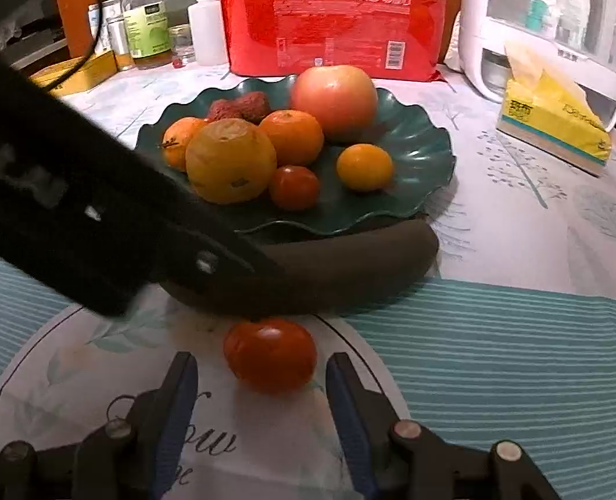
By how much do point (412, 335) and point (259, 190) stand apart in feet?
0.392

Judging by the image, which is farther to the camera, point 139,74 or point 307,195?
point 139,74

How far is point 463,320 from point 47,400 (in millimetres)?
206

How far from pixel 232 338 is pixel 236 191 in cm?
10.1

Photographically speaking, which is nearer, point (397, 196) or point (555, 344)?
point (555, 344)

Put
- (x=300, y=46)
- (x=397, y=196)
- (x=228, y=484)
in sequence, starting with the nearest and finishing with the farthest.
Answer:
1. (x=228, y=484)
2. (x=397, y=196)
3. (x=300, y=46)

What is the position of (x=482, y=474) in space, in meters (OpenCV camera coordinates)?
(0.044, 0.053, 0.066)

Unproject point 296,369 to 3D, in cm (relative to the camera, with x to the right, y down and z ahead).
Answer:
(-0.3, 4.3, 12.3)

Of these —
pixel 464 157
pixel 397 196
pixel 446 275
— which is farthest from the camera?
pixel 464 157

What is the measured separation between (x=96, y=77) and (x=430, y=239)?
58.1 centimetres

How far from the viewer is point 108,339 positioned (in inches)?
5.86

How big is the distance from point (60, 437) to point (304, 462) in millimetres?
106

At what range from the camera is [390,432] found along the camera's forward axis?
0.078 m

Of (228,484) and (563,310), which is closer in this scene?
(228,484)

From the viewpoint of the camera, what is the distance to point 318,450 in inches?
4.71

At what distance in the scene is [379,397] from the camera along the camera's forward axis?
0.094 m

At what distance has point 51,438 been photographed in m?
0.109

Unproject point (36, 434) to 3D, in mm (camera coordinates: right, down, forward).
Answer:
(-119, 83, 108)

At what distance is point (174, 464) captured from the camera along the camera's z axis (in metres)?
0.073

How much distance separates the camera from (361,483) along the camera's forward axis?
72mm

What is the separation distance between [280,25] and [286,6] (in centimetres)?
2.8

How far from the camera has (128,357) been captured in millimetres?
143

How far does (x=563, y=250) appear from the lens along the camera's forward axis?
205 mm
